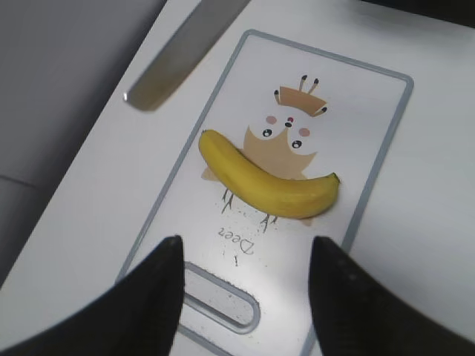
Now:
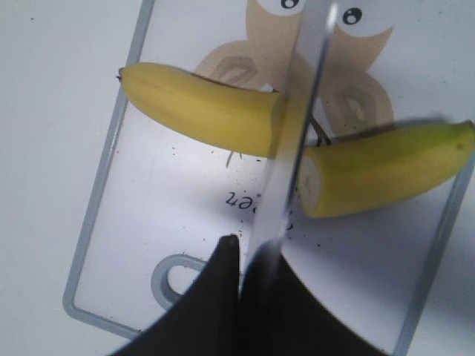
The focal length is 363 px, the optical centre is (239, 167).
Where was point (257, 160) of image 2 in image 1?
[239, 211]
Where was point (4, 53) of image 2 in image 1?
[120, 141]
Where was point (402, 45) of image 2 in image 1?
[320, 161]
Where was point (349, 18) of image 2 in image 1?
[295, 145]
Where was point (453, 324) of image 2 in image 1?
hidden
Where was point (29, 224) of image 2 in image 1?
[106, 233]
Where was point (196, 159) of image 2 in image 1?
[206, 206]
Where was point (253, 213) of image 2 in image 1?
[232, 242]
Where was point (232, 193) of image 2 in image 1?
[222, 229]
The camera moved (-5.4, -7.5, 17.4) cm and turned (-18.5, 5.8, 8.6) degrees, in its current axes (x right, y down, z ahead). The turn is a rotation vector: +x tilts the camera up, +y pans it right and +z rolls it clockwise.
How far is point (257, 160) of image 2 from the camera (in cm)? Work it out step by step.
Match in image 1: (239, 211)
Lens distortion: small
Without the rotation = (239, 211) rotated by (18.5, -5.8, -8.6) degrees = (199, 95)
Parallax in y = 95 - 160 = -65 px
Pixels from centre = 95 - 167 = -72 px
Depth = (focal length · move down - pixels from centre · move ahead) / parallax = (363 · (-7.5) - (-72) · 17.4) / (-65) = (-2722.5 - (-1252.8)) / (-65) = -1469.7 / (-65) = 22.6 cm
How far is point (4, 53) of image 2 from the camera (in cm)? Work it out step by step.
Match in image 1: (120, 141)
Lens distortion: small
Without the rotation = (120, 141) rotated by (18.5, -5.8, -8.6) degrees = (55, 37)
Parallax in x = 55 - 4 = 51 px
Pixels from centre = 55 - 239 = -184 px
Depth = (focal length · move right - pixels from centre · move ahead) / parallax = (363 · (-5.4) - (-184) · 17.4) / 51 = (-1960.2 - (-3201.6)) / 51 = 1241.4 / 51 = 24.3 cm
